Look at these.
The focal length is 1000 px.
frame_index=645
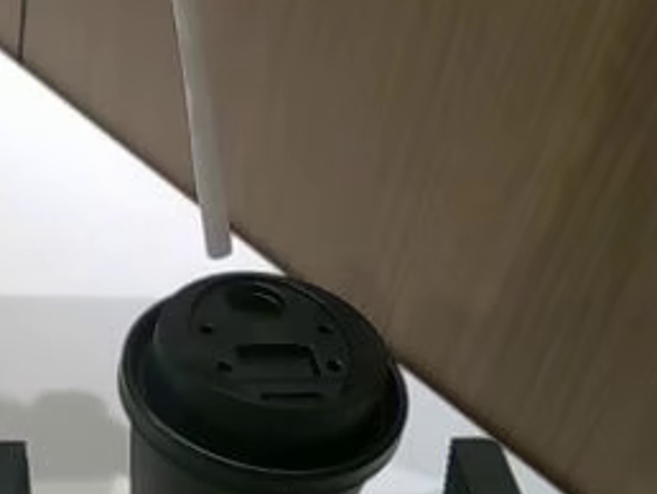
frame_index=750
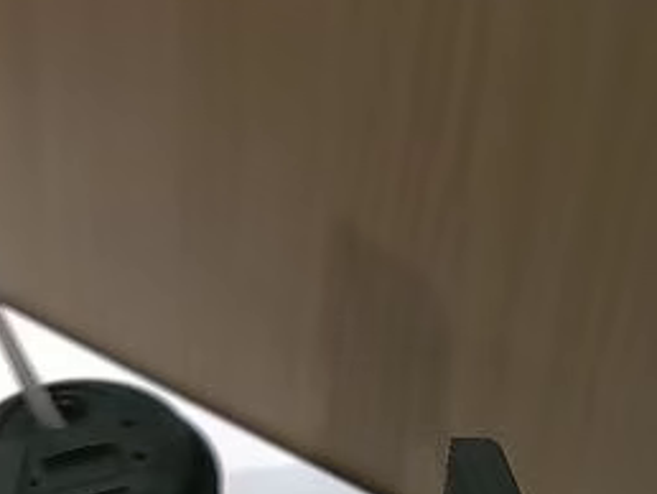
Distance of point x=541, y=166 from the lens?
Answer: The depth of point x=541, y=166 is 36.6 cm.
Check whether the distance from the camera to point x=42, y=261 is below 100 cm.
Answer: yes
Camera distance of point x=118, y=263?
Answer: Seen from the camera, point x=118, y=263 lies at a depth of 51.9 cm.
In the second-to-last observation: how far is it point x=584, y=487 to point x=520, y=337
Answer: distance from point x=584, y=487 to point x=520, y=337 is roughly 6.8 cm
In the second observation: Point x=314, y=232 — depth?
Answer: The image puts point x=314, y=232 at a depth of 43.9 cm.
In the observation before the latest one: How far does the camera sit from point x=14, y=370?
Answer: Relative to the camera, point x=14, y=370 sits at a depth of 41.8 cm.
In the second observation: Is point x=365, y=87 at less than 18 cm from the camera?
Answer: no
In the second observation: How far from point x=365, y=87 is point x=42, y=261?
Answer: A string stretched from point x=42, y=261 to point x=365, y=87 would measure 24.9 cm.
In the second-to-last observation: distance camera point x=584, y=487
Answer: Point x=584, y=487 has a depth from the camera of 43.6 cm.
